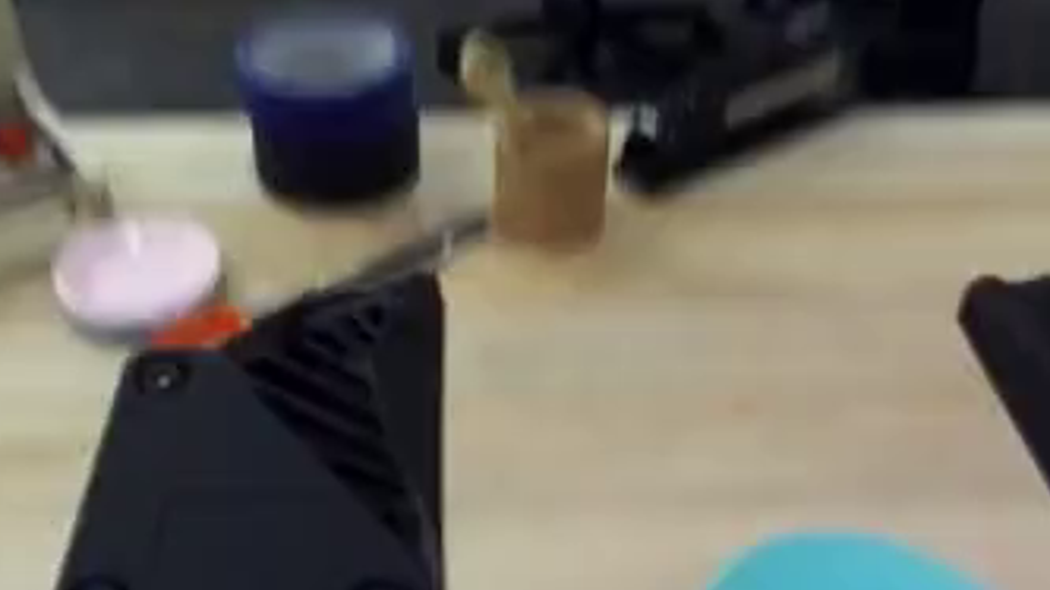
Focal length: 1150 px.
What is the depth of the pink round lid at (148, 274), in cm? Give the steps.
Physical span ≈ 7.9 cm
Edges: (55, 274), (219, 274)
Span in the image = 219 − 55 = 164 px
Depth = focal length × physical span / span in the image = 1150 × 7.9 / 164 = 55.4 cm
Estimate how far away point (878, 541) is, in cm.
42.8
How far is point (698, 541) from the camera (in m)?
0.438
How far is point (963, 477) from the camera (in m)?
0.463
